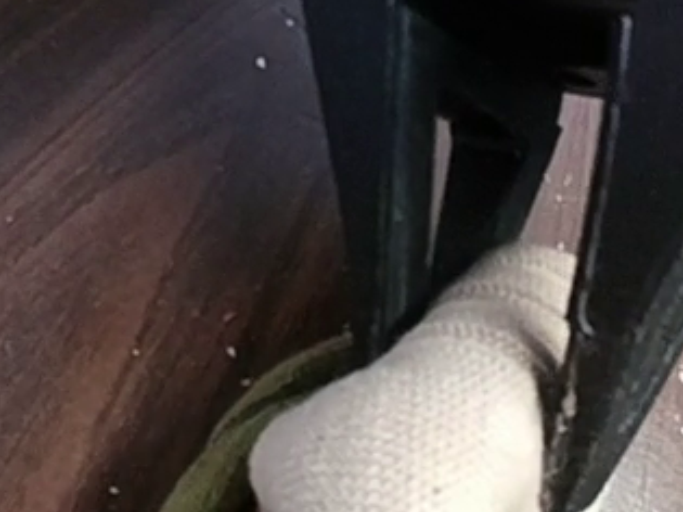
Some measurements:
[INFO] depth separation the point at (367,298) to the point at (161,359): 2.1 centimetres
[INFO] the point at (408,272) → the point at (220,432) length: 4.6 centimetres
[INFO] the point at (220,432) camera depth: 12.8 centimetres
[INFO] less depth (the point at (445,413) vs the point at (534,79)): the point at (445,413)
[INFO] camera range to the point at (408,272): 11.4 centimetres
